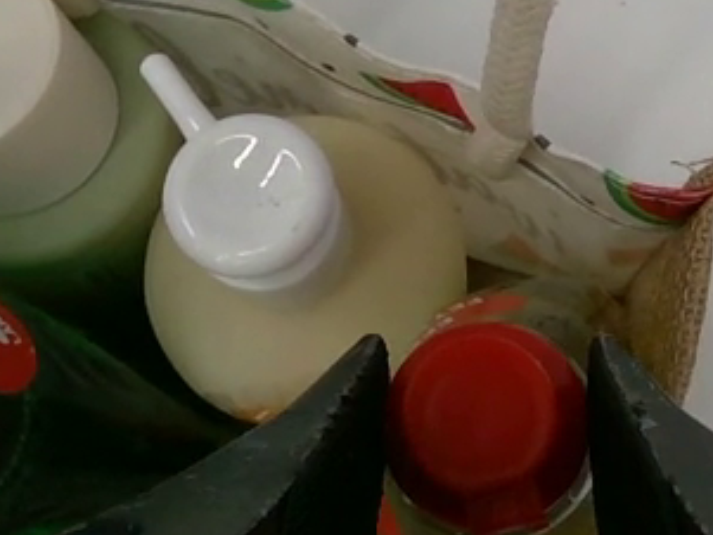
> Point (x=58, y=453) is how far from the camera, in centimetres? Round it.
19cm
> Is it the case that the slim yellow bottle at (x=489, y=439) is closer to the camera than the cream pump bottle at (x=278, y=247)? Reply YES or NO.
YES
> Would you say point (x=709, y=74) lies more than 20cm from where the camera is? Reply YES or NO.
YES
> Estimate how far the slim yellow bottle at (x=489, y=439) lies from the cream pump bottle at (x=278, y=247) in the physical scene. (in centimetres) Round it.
6cm
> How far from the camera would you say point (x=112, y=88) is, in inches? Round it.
9in
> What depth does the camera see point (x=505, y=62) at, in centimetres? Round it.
16cm
